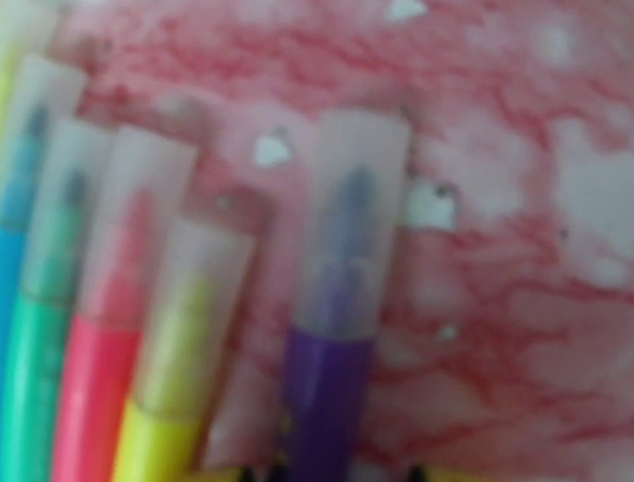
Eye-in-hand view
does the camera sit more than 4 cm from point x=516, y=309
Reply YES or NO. YES.
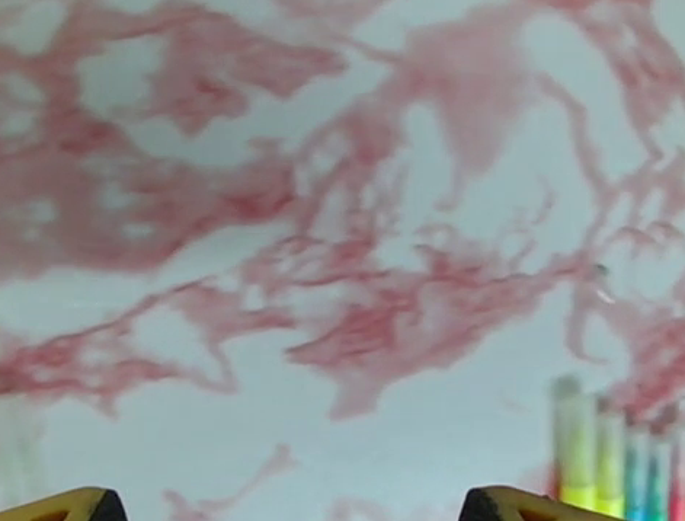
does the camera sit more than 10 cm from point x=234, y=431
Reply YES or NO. YES.
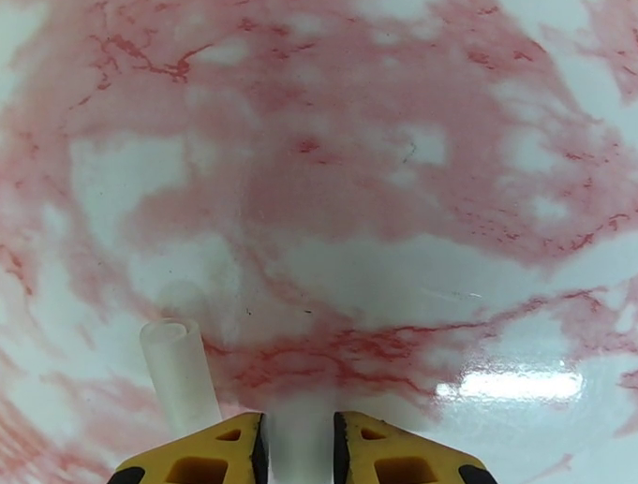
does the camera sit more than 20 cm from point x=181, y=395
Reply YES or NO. NO.
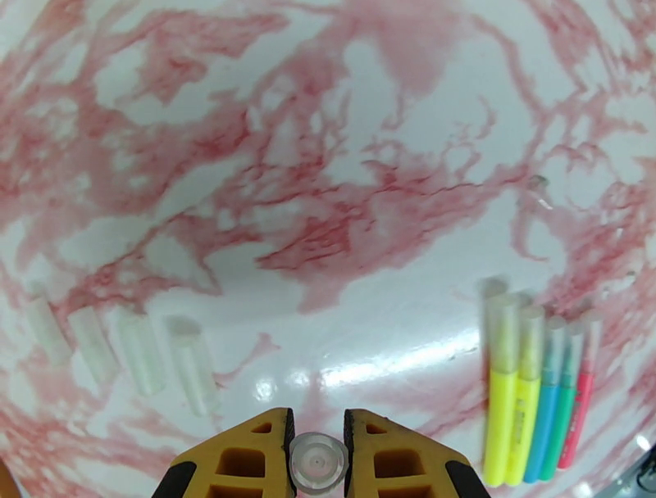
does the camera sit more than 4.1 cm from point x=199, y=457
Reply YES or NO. YES.
